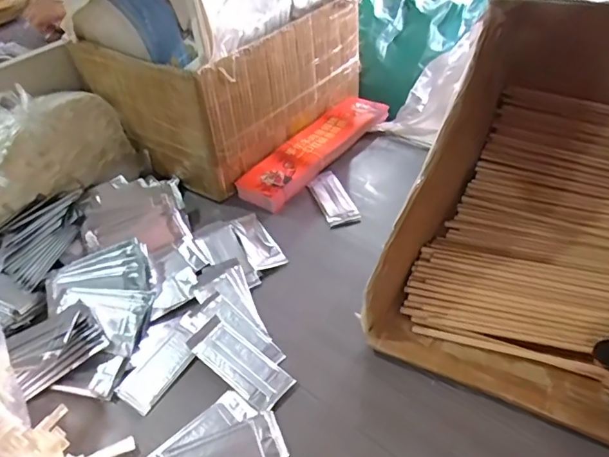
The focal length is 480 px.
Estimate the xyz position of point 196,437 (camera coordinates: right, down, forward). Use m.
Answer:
(-0.106, 0.206, 0.473)

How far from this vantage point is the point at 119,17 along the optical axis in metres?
0.676

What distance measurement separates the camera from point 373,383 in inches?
20.06

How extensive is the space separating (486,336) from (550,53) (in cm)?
39.4

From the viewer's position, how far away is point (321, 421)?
0.482 meters

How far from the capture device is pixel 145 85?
0.680 metres

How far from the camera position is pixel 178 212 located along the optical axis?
681 mm

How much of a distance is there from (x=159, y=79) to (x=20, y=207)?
0.962ft

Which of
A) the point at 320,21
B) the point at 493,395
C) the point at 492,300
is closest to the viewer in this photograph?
the point at 493,395

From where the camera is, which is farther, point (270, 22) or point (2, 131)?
point (270, 22)

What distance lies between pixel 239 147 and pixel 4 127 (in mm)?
331

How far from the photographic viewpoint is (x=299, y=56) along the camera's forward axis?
77.1 cm

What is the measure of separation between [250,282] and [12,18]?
48.98 inches

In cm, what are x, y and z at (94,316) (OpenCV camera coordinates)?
(-24.6, 10.3, 56.1)

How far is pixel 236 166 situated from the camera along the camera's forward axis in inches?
29.71

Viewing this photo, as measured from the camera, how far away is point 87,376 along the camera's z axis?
53.3 cm

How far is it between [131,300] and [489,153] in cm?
53.6

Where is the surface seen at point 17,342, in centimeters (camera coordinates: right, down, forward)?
(-33.6, 13.3, 56.1)

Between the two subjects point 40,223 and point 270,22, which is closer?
point 40,223

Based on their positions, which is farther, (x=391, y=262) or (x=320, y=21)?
(x=320, y=21)

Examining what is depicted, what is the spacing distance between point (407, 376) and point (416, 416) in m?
0.045

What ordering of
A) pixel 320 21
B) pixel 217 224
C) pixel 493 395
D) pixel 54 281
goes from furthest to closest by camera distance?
pixel 320 21
pixel 217 224
pixel 54 281
pixel 493 395

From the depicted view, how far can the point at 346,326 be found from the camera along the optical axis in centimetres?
56.6
